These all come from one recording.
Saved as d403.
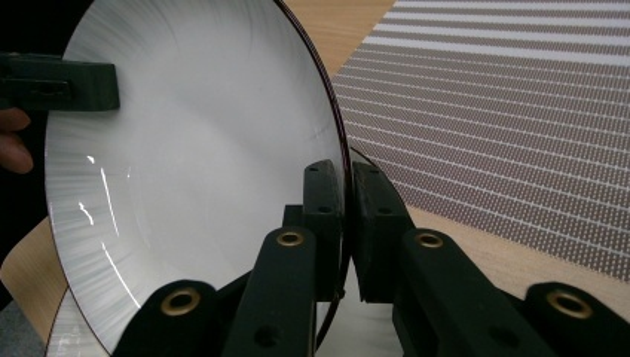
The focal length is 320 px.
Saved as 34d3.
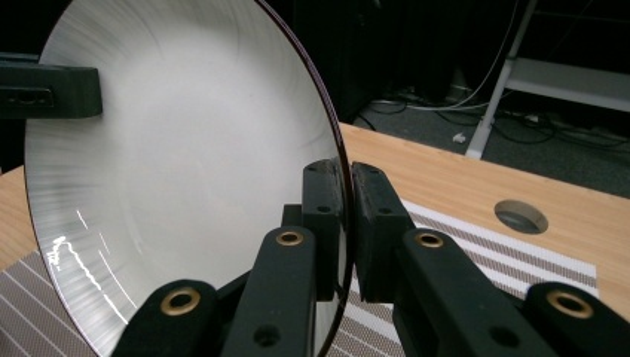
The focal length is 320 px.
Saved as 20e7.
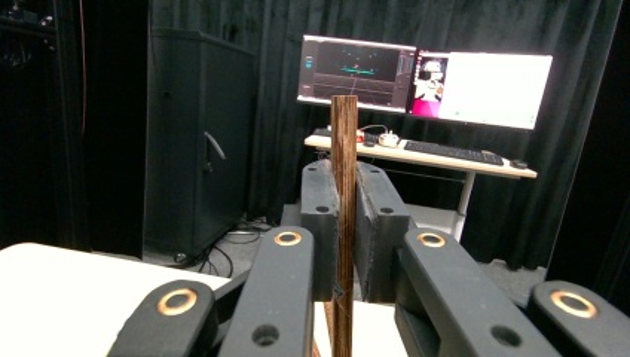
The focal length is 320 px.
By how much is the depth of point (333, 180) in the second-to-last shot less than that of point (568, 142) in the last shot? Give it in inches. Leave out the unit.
68.6
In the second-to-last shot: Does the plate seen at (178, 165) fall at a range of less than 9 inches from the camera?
yes
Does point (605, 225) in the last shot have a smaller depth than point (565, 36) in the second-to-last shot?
yes
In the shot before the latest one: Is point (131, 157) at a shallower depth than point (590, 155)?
yes
